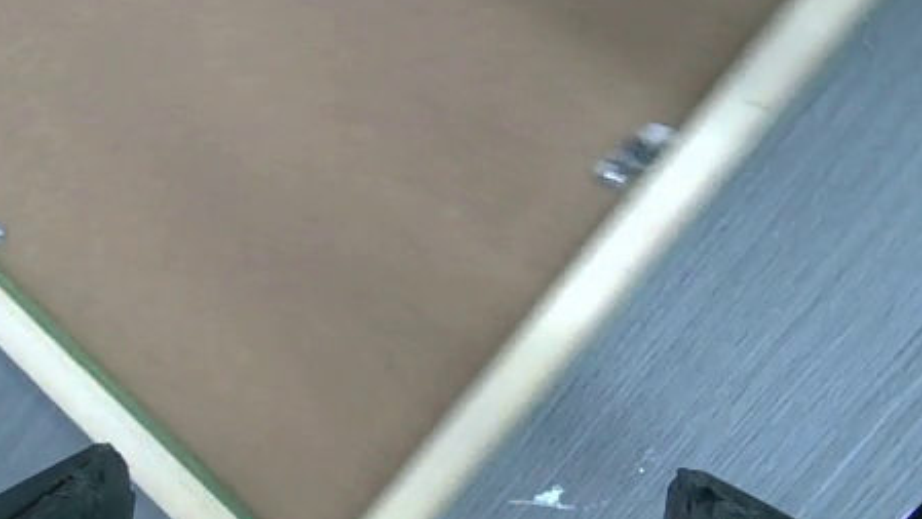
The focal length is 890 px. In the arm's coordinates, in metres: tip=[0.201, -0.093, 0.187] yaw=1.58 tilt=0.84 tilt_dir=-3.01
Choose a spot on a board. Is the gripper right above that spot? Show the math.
Board: at (274, 93)
Going straight down, the gripper lands at: (468, 405)
Gap right in the picture ≈ -0.070 m
Gap up in the picture ≈ 0.113 m
Picture right, in the arm's axes = (cos(yaw), sin(yaw)) = (cos(1.58), sin(1.58)) = (-0.009, 1.000)
Picture up, in the arm's axes = (-sin(yaw), cos(yaw)) = (-1.000, -0.009)
Move = gap right × picture right + gap up × picture up = -0.070 × (-0.009, 1.000) + 0.113 × (-1.000, -0.009) = (-0.112, -0.071) m
Goal = tip + move = (0.201, -0.093) + (-0.112, -0.071) = (0.089, -0.164) m
Distance to move = √((-0.112)² + (-0.071)²) = 0.133 m
Lined up (within 0.02 m)? 0.133 ≥ 0.02, so no
